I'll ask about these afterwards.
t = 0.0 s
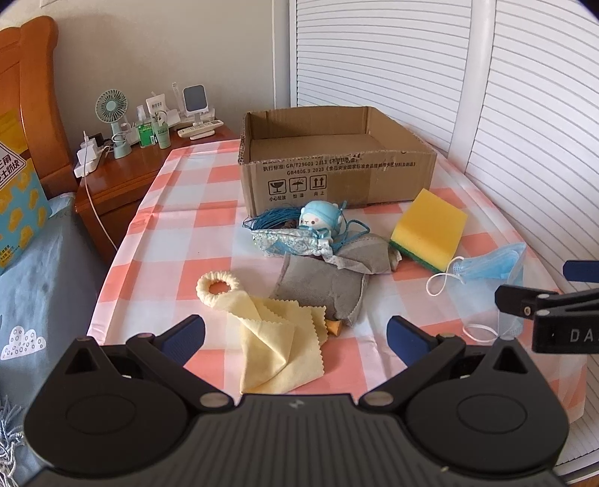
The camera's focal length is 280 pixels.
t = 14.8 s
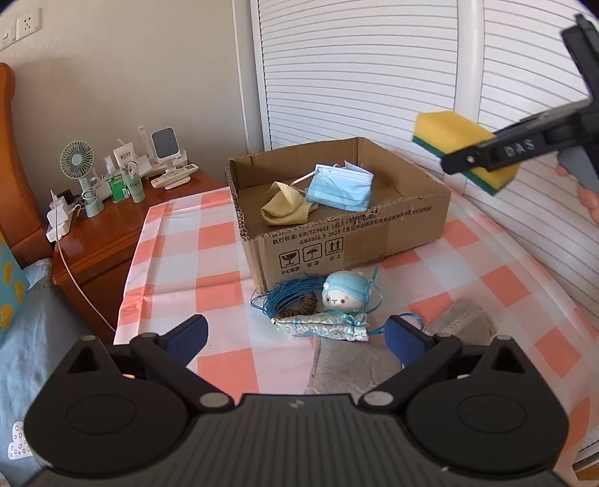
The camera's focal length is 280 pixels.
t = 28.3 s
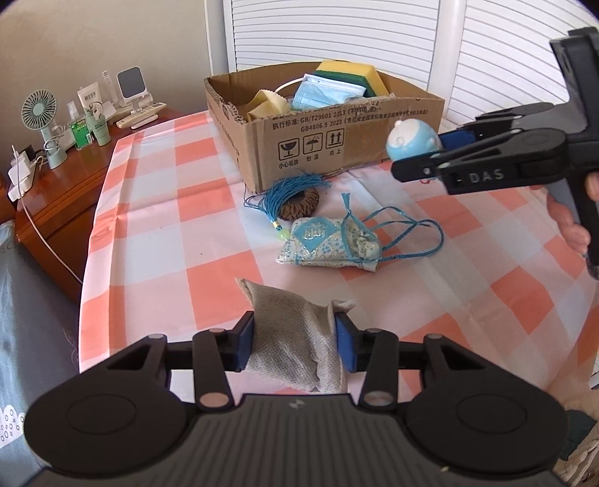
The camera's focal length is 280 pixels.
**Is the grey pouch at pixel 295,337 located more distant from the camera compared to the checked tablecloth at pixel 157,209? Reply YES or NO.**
NO

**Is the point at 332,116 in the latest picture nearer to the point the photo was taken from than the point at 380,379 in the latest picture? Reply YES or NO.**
NO

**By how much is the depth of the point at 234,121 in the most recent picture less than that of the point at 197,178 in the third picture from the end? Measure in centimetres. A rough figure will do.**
21 centimetres

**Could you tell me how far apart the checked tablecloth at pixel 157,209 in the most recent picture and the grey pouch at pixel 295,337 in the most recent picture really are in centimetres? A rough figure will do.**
20 centimetres

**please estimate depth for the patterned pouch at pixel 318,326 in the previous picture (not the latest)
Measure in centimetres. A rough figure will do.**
22 centimetres

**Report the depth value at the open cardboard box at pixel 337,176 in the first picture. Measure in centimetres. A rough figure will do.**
32 centimetres

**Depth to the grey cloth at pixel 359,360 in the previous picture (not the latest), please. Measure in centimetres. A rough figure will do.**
21 centimetres

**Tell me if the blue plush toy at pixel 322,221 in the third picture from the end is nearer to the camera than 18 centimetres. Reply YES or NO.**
NO

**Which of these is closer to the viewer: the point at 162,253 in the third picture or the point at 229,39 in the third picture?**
the point at 162,253 in the third picture

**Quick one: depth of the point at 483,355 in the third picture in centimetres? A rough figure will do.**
15 centimetres

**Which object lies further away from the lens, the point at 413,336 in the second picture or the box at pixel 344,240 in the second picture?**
the box at pixel 344,240 in the second picture

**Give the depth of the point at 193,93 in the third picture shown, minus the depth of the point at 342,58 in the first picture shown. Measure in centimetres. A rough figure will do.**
18 centimetres

